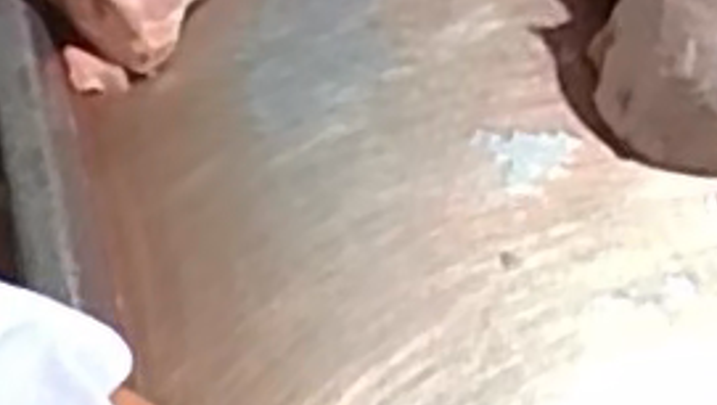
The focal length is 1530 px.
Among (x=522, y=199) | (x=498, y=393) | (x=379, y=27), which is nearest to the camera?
(x=498, y=393)

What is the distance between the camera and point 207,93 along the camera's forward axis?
0.879m

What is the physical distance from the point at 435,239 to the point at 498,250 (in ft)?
0.110

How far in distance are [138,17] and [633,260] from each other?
306mm

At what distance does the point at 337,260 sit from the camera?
78.7 centimetres

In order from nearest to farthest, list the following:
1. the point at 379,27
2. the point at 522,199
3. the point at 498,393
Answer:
the point at 498,393, the point at 522,199, the point at 379,27

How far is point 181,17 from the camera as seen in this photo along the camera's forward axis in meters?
0.880

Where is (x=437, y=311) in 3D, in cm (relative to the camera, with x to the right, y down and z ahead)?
(4.0, 5.4, 76.7)

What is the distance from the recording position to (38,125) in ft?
2.723

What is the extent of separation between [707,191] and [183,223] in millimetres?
289

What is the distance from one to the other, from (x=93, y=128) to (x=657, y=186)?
1.033ft

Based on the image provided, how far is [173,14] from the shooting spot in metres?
0.871

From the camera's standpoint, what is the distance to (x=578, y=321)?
0.771m

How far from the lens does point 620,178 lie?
2.788 feet

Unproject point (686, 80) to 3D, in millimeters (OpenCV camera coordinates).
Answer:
(180, -67, 838)

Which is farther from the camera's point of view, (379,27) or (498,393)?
(379,27)

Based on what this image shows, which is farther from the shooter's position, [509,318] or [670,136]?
[670,136]

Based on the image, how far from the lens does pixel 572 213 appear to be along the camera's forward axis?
0.827 m

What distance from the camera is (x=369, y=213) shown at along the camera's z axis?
812 millimetres

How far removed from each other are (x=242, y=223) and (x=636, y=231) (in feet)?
0.694

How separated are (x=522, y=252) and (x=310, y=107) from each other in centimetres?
15.4

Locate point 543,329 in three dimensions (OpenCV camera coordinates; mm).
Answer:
(92, 63, 765)
